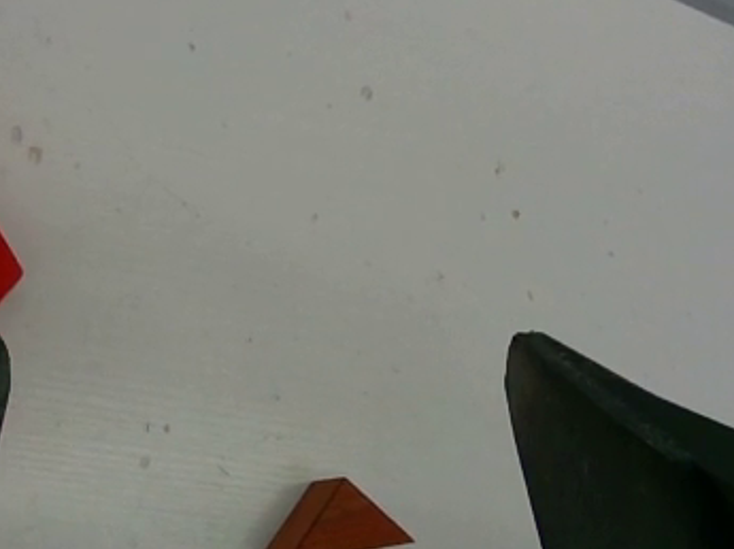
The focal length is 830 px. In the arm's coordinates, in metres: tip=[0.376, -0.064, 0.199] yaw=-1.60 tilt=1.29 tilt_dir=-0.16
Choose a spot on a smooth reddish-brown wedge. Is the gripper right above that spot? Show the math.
Smooth reddish-brown wedge: at (335, 522)
Spot straight below the gripper: (51, 512)
Offset right in the picture ≈ 0.109 m
Offset up in the picture ≈ -0.002 m
Picture right, in the arm's axes = (cos(yaw), sin(yaw)) = (cos(-1.60), sin(-1.60)) = (-0.029, -1.000)
Picture up, in the arm's axes = (-sin(yaw), cos(yaw)) = (1.000, -0.029)
Move = offset right × picture right + offset up × picture up = 0.109 × (-0.029, -1.000) + (-0.002) × (1.000, -0.029) = (-0.005, -0.109) m
New position = tip + move = (0.376, -0.064) + (-0.005, -0.109) = (0.371, -0.173) m
Length of the move = √((-0.005)² + (-0.109)²) = 0.109 m
Lined up (within 0.02 m)? 0.109 ≥ 0.02, so no
